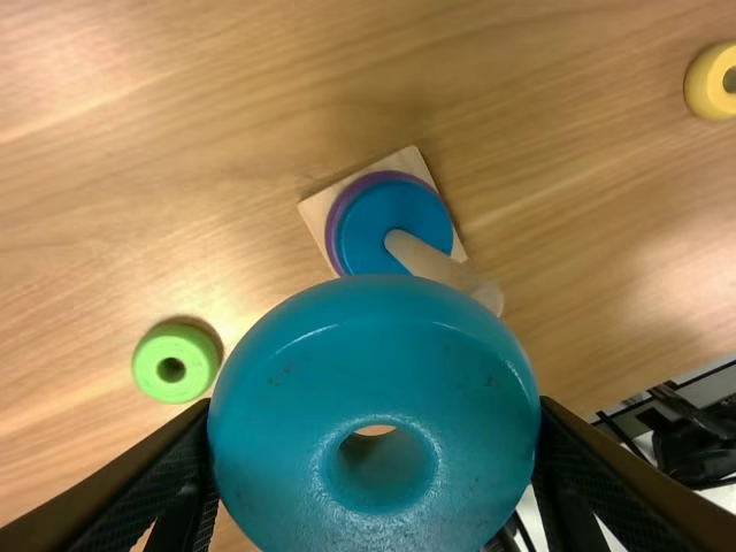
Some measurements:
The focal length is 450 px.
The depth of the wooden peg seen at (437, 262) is 16.1 centimeters.
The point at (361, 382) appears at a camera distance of 7.3 centimeters.
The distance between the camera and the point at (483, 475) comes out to 8.0 centimeters.
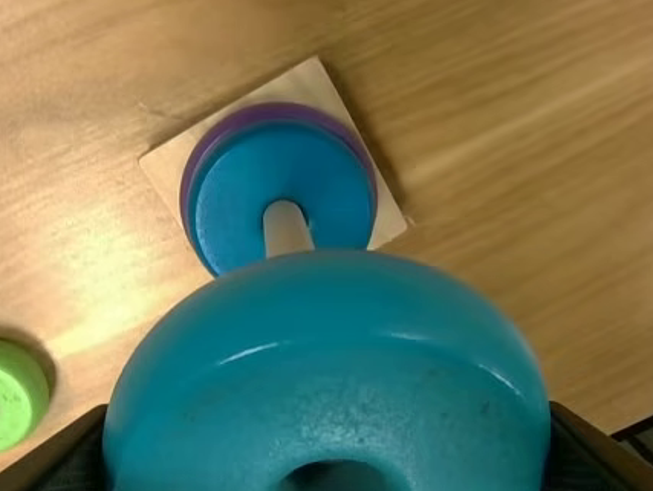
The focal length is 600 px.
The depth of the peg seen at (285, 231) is 18.5 centimeters.
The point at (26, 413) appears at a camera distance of 26.4 centimeters.
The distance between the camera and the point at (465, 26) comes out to 25.8 centimeters.
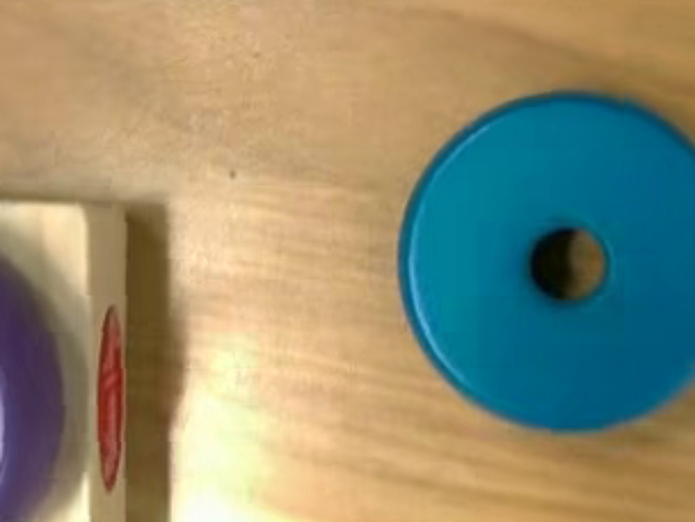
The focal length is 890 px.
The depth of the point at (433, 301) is 17.2 centimeters.
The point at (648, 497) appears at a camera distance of 18.4 centimeters.
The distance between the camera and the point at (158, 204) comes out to 20.7 centimeters.
